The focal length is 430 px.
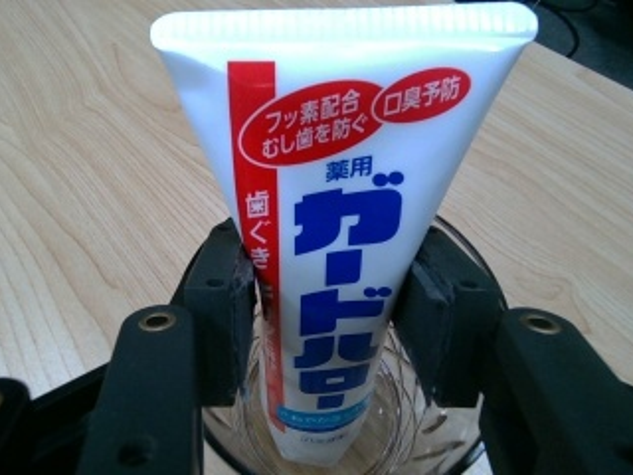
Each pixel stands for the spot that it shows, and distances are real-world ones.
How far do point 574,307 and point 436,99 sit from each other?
0.189 meters

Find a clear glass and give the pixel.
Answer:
(424, 436)

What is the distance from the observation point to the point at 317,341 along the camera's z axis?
0.092m

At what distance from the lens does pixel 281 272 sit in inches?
3.16

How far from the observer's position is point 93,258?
0.217 m

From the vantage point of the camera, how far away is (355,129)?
0.063 meters

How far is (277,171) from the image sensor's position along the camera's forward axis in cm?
6.6

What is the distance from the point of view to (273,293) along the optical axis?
0.276 ft

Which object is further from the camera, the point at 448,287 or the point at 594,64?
the point at 594,64

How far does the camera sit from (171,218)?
0.232 meters

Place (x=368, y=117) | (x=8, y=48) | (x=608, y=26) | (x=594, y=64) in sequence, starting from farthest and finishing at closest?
(x=608, y=26)
(x=594, y=64)
(x=8, y=48)
(x=368, y=117)

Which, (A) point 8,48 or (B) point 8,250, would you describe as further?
(A) point 8,48

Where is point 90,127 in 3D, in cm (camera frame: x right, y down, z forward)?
(-14.7, -7.1, 26.9)

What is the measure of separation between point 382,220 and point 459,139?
18 millimetres

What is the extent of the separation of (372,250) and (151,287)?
161mm

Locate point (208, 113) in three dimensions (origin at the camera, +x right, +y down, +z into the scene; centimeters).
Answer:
(-1.6, -1.8, 6.2)

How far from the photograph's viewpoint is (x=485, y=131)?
0.895 ft

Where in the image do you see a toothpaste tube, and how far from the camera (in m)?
(335, 228), 0.075 m

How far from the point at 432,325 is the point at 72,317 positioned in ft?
0.606
